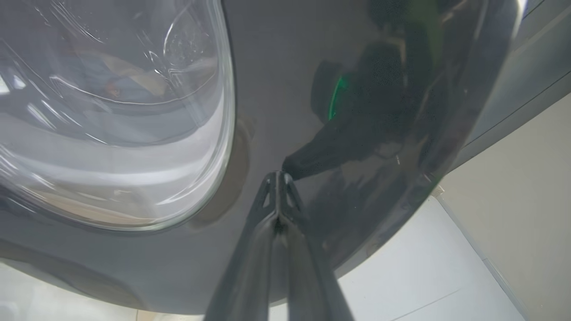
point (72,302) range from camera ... 33.0 centimeters
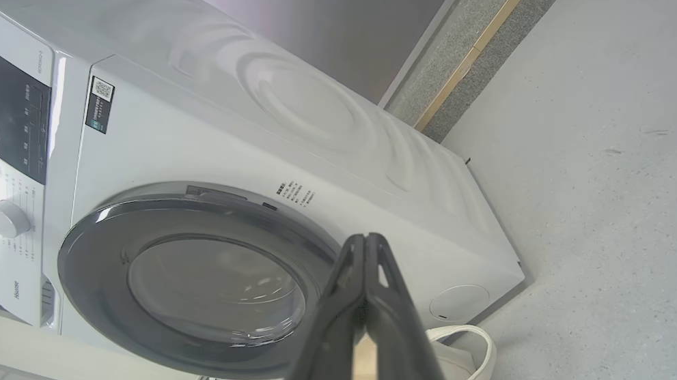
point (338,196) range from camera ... 47.1 centimeters
